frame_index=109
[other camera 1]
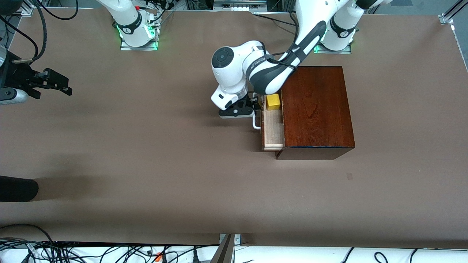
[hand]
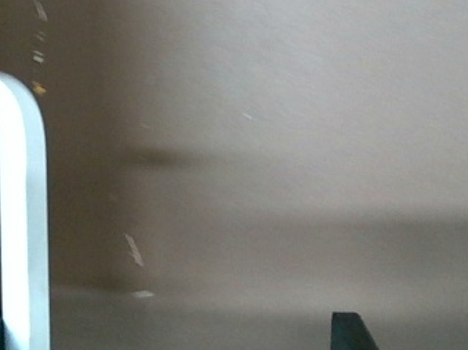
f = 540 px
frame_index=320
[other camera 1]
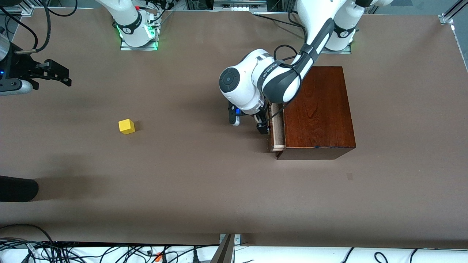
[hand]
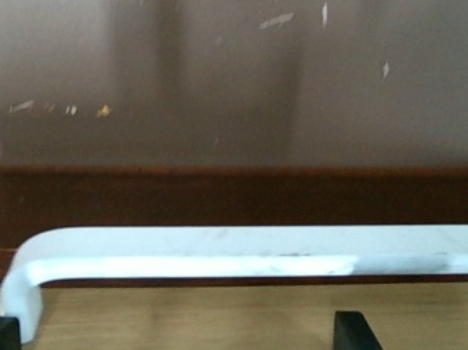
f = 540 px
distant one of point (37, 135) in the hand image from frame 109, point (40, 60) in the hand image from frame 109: Point (40, 60) in the hand image from frame 109.
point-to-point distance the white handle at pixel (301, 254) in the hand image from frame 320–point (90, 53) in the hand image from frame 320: 17.8 cm.
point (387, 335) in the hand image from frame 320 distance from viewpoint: 15.9 cm.
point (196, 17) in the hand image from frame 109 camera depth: 27.0 cm.
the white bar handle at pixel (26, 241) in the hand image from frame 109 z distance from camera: 13.6 cm.
